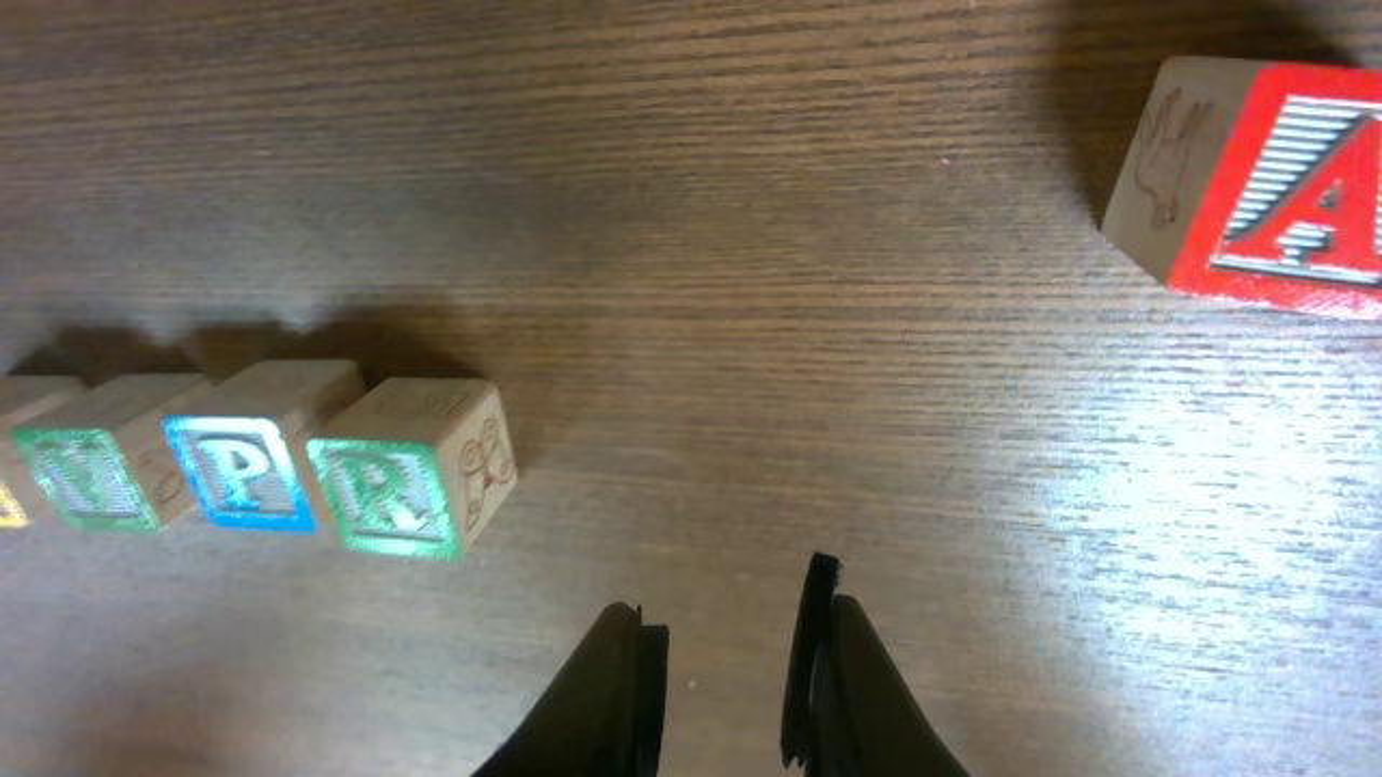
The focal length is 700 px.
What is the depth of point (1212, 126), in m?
0.094
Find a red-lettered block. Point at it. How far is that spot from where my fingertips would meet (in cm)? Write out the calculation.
Where the fingertips would meet: pixel (683, 643), depth: about 9.5 cm
Red-lettered block: pixel (1244, 214), depth: about 9.4 cm
Forward = object depth - fingertip depth = 9.4 - 9.5 = -0.1 cm
Right of the fingertips: about 7.6 cm
Down from the fingertips: about -5.8 cm
Distance = sqrt(forward^2 + right^2 + down^2) = sqrt((-0.1)^2 + 7.6^2 + (-5.8)^2) = 9.6 cm
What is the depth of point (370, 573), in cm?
20.9
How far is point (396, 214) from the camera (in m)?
0.154
